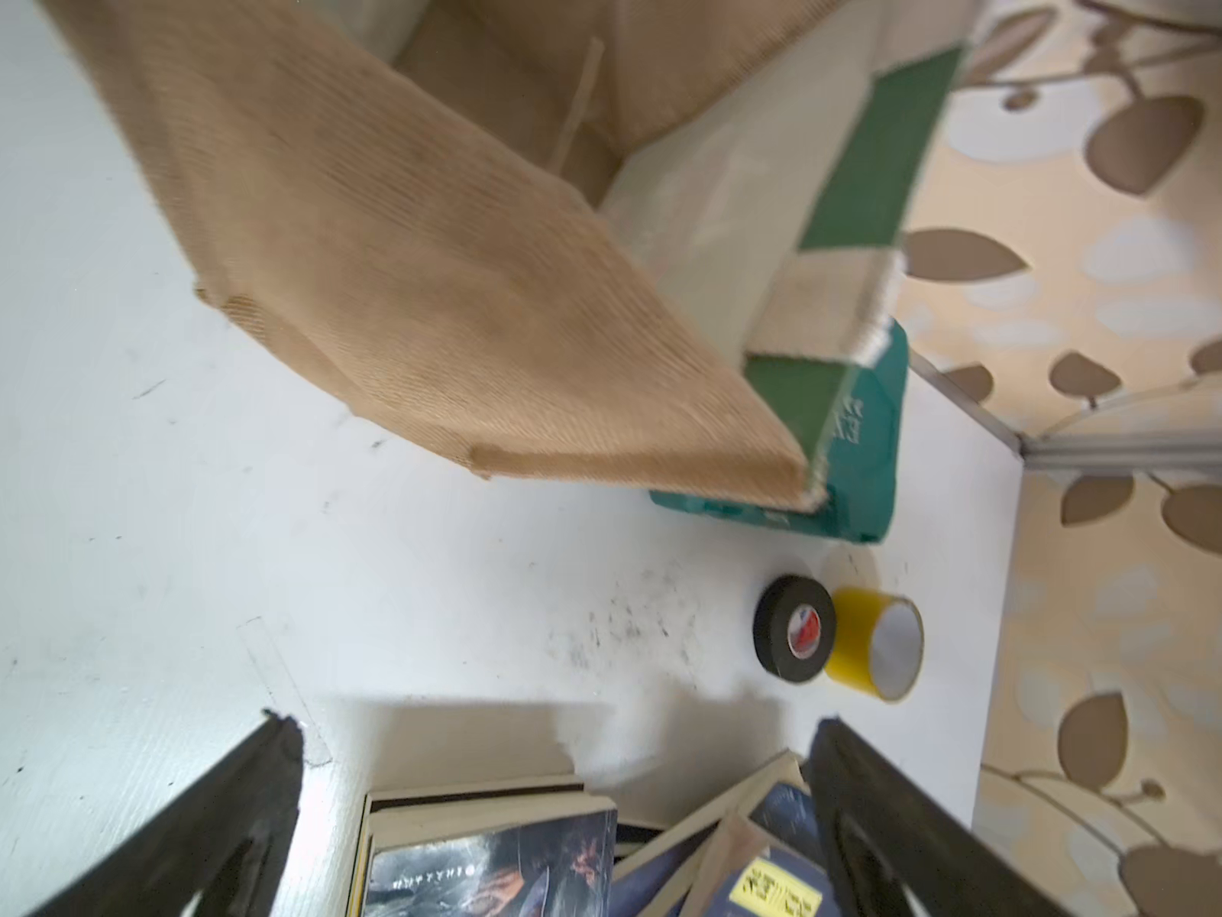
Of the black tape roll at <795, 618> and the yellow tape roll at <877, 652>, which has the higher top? The yellow tape roll
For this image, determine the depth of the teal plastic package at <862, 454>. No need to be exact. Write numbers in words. Four hundred thirty-three millimetres
